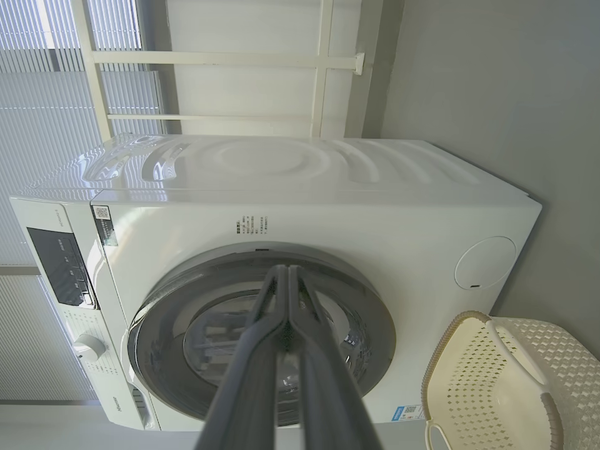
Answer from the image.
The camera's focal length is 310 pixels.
Estimate how far from the lens pixel (138, 228) is. 42 cm
Range to pixel (307, 58)? 97 cm
Need to know if pixel (102, 280) is further from the camera than pixel (55, 117). (yes/no) no
how far away is pixel (165, 74) from the camera in this shot 100 cm
From this vantage point, how far off is pixel (88, 316)? 48 cm
Estimate how far from the lens pixel (334, 152) is. 62 cm
